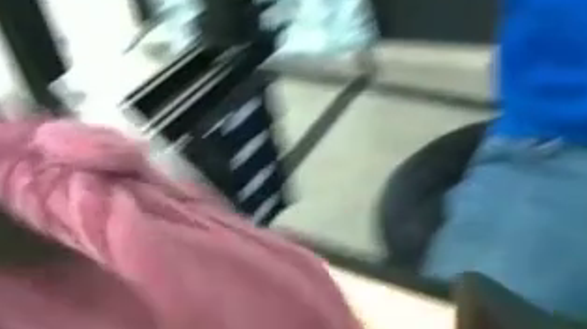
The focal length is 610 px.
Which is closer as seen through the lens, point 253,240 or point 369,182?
point 253,240

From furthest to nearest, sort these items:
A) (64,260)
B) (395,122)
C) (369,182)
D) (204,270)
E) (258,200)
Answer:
(395,122)
(369,182)
(258,200)
(64,260)
(204,270)

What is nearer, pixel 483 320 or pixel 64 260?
pixel 483 320

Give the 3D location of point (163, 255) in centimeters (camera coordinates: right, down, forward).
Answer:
(-1.7, 1.2, 8.3)

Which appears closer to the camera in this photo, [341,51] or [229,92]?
[229,92]

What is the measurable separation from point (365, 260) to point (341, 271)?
0.019m

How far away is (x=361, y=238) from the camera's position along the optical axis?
64.98 inches

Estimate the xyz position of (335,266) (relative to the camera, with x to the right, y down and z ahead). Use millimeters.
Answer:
(29, 69, 406)

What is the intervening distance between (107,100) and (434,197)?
459mm

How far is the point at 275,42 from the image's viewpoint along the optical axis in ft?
2.213

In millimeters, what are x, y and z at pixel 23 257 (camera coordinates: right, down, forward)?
(-49, 17, 115)

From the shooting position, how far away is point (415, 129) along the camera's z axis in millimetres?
2037

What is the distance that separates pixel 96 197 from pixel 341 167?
1.838 m

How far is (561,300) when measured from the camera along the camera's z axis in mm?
501

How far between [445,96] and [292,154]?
0.623m

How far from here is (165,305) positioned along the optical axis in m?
0.079

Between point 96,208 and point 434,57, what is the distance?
8.006 ft

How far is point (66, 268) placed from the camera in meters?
0.118

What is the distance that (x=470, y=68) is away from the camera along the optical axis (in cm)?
232.9

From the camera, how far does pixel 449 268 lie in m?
0.578

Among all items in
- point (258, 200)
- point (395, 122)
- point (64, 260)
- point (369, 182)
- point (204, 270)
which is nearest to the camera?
point (204, 270)

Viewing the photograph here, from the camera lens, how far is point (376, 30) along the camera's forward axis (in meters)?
2.444

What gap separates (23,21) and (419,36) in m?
2.136
